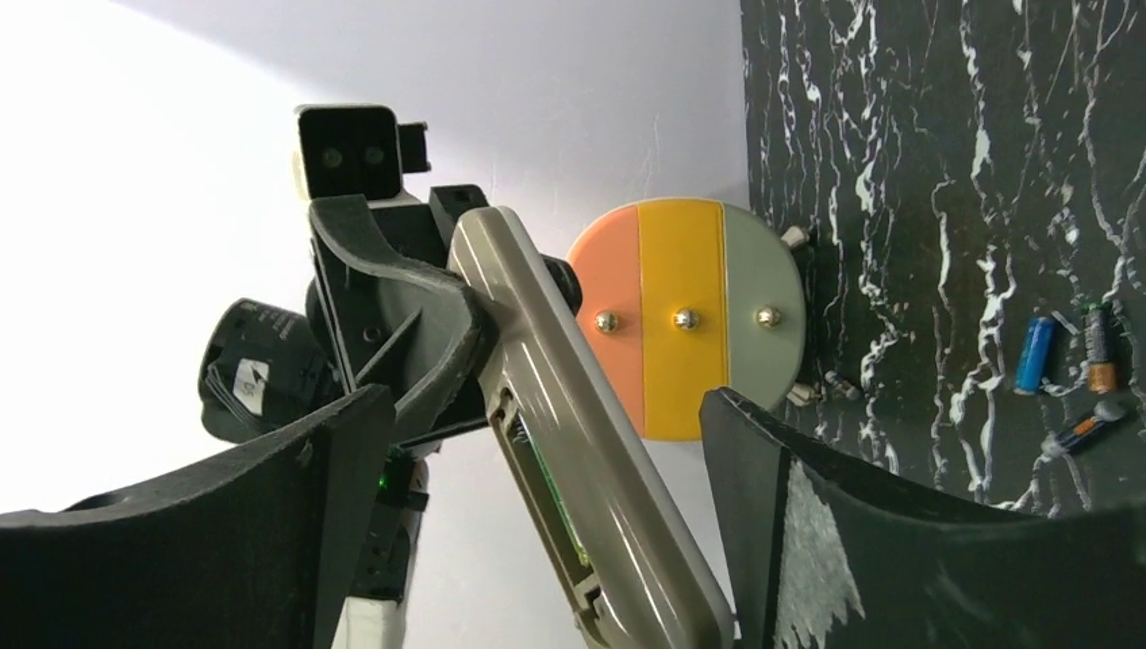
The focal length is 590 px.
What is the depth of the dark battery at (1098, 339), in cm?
28.2
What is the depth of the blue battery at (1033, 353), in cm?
31.4
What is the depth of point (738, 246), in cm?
55.0
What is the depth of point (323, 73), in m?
0.721
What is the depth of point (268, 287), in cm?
71.6
